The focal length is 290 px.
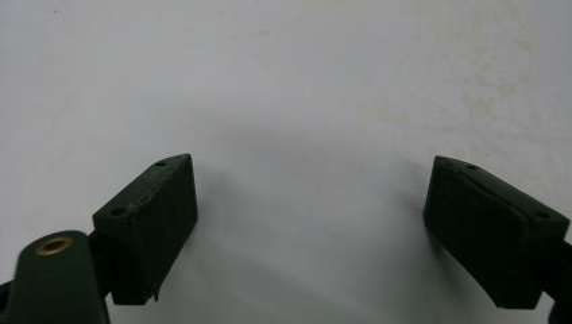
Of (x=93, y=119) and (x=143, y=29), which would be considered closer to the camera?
(x=93, y=119)

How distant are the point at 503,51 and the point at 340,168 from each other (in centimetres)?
10.7

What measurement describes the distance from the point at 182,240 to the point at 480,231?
0.252 ft

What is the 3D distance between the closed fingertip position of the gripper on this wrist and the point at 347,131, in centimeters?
2.7

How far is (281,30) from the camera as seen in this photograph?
0.148 metres

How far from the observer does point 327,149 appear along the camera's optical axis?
0.118m

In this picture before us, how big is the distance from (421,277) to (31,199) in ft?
0.464

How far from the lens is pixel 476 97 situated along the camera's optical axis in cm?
13.1

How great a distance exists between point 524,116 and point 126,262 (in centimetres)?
15.7

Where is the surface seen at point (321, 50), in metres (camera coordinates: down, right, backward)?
(-0.054, 0.018, -0.142)

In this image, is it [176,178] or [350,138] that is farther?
[350,138]

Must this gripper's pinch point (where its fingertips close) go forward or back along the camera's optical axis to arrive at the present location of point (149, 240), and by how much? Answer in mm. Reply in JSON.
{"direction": "back", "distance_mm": 49}

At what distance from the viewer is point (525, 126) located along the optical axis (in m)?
0.124

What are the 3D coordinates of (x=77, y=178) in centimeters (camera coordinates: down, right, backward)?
(0.7, -7.9, -11.1)

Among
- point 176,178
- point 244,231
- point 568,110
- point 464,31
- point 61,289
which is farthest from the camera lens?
point 464,31

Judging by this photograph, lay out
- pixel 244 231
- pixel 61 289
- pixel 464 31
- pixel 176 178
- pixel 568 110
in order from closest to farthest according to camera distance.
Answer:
pixel 61 289, pixel 176 178, pixel 244 231, pixel 568 110, pixel 464 31

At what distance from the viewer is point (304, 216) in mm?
106

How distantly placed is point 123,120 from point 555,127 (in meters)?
0.183

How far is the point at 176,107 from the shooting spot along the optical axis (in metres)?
0.126

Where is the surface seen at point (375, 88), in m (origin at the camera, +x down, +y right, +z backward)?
(-0.033, 0.041, -0.132)

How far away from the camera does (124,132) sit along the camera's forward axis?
120 millimetres

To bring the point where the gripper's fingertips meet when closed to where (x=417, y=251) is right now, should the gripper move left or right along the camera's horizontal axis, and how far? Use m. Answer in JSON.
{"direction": "right", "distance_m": 0.037}

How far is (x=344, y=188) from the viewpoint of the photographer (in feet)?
0.364

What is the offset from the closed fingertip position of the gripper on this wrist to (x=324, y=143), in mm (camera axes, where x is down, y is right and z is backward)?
(-14, 7, -7)

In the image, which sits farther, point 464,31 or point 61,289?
point 464,31

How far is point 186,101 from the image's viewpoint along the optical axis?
128 mm
